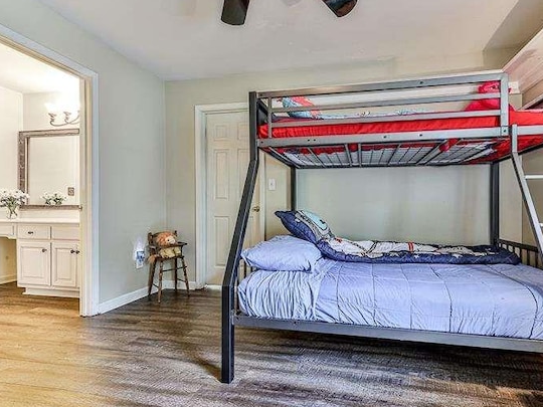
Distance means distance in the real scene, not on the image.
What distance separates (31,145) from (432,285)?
4852 mm

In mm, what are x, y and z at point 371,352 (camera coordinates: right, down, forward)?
(668, 993, 2267)

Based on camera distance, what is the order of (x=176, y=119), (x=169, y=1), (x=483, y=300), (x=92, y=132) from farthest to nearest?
(x=176, y=119) → (x=92, y=132) → (x=169, y=1) → (x=483, y=300)

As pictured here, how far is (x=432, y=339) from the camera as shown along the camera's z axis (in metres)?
1.70

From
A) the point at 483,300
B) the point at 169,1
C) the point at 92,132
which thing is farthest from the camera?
the point at 92,132

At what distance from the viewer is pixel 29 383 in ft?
6.31

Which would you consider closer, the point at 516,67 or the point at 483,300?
the point at 483,300

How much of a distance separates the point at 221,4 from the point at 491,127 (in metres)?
2.01

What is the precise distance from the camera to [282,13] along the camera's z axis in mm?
2703

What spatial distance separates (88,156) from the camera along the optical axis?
3153 mm

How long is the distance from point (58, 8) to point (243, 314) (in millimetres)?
2649

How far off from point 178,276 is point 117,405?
7.88ft

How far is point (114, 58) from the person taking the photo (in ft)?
11.3

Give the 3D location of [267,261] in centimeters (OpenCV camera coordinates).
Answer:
(-2, 36, 217)

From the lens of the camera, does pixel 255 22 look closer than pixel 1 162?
Yes

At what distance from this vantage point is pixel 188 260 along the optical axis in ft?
13.3

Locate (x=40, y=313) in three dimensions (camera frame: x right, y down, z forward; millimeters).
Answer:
(-2085, 997, 3236)

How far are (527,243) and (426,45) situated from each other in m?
2.01

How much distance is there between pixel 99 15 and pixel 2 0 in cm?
60

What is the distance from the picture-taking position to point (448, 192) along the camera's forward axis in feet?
10.9

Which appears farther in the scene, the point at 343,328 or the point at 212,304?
the point at 212,304

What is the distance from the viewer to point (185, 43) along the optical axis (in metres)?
3.25

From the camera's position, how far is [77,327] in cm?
284
